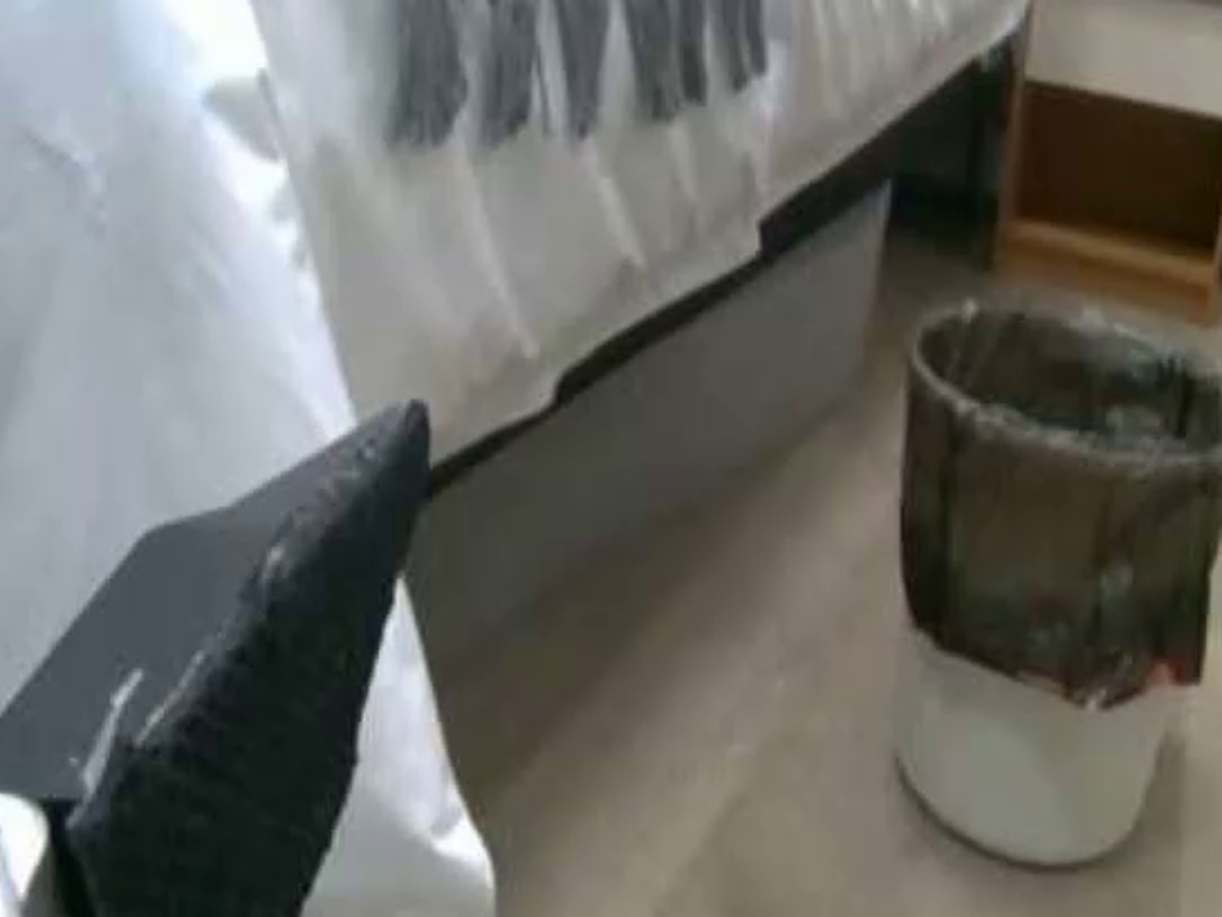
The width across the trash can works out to 0.20 metres.
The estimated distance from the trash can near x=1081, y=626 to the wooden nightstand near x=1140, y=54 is 1.28 metres.
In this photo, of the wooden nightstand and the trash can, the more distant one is the wooden nightstand.
